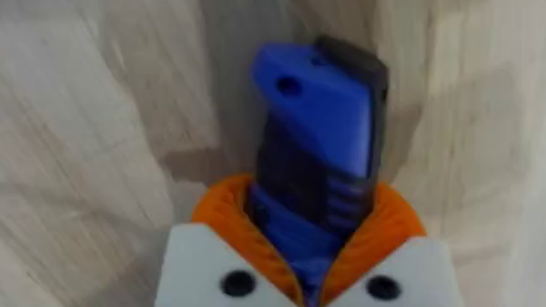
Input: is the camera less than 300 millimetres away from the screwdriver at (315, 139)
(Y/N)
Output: Y
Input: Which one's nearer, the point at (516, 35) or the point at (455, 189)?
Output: the point at (516, 35)
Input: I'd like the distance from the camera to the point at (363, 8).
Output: ~163 millimetres
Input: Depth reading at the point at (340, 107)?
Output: ~157 millimetres
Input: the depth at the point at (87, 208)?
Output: ~201 millimetres
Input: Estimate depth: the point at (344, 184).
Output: ~162 millimetres
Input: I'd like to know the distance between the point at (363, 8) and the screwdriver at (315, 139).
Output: ~49 millimetres
